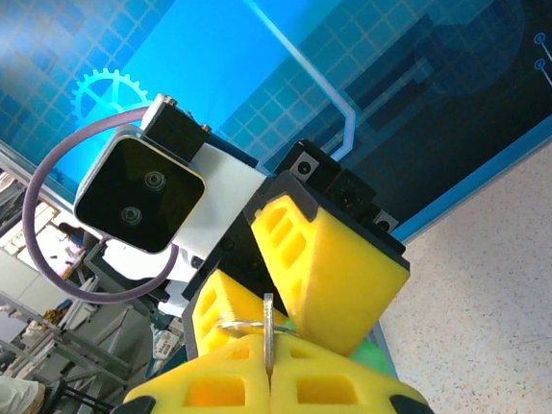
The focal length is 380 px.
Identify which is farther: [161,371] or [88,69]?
[161,371]

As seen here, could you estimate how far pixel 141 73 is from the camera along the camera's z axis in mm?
661

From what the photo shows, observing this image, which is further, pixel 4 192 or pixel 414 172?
pixel 4 192

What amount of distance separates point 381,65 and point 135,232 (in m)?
0.617

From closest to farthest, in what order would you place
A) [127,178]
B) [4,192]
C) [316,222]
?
[316,222]
[127,178]
[4,192]

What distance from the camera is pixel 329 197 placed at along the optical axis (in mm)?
168

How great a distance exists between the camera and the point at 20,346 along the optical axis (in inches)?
135.06

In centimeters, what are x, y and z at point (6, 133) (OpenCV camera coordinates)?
(-52.1, -14.1, 70.8)

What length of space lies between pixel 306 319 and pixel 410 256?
2.184 ft

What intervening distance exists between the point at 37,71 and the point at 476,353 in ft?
2.724

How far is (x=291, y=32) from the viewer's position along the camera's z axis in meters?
0.635

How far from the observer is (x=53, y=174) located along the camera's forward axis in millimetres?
744

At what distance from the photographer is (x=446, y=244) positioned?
66.3 centimetres

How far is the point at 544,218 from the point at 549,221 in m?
0.011

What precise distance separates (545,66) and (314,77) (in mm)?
404

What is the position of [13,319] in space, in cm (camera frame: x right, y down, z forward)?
(-249.2, 107.0, 345.5)

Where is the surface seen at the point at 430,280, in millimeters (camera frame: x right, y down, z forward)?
(259, 123, 635)

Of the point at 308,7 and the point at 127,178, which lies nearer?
the point at 127,178

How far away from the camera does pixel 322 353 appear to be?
3.11 inches

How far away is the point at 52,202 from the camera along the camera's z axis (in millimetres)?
740

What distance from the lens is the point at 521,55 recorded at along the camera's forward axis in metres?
0.660

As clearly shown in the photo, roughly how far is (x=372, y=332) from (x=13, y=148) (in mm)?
760

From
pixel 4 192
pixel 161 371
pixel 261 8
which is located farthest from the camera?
pixel 4 192
